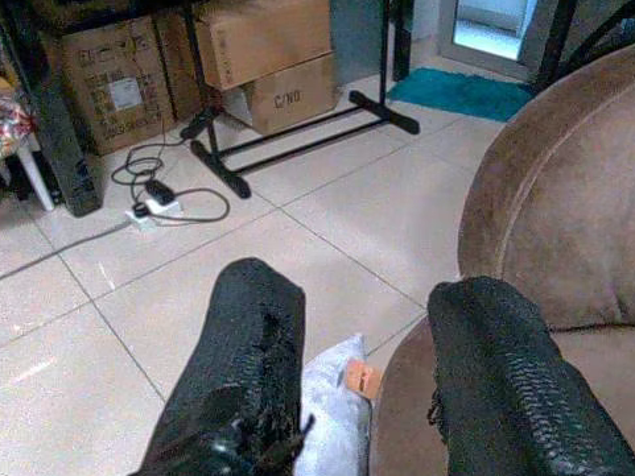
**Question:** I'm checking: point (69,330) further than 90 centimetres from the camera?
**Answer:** Yes.

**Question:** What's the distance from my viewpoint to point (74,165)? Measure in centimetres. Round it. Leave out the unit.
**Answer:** 145

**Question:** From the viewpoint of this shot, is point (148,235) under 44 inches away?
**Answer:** No.

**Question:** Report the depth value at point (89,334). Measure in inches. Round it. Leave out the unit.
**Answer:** 46

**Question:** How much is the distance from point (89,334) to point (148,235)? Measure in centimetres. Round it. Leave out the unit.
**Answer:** 34

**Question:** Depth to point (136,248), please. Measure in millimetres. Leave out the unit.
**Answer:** 1383

